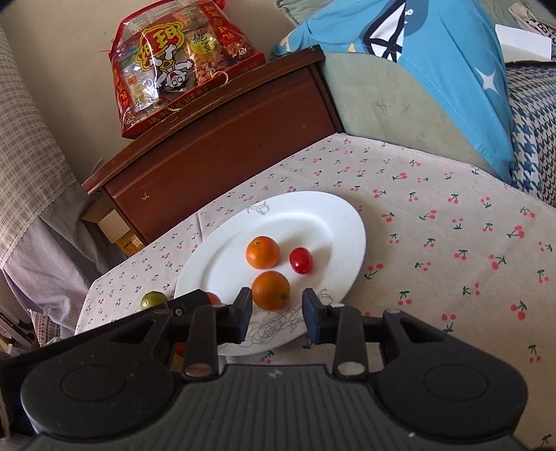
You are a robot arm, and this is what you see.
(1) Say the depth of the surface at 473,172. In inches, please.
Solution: 7.6
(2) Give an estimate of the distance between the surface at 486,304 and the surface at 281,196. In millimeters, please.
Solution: 250
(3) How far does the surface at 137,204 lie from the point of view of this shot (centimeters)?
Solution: 43.7
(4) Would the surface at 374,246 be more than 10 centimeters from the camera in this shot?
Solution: yes
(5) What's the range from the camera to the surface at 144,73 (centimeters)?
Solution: 47.9
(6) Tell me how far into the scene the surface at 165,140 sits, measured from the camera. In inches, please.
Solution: 15.4
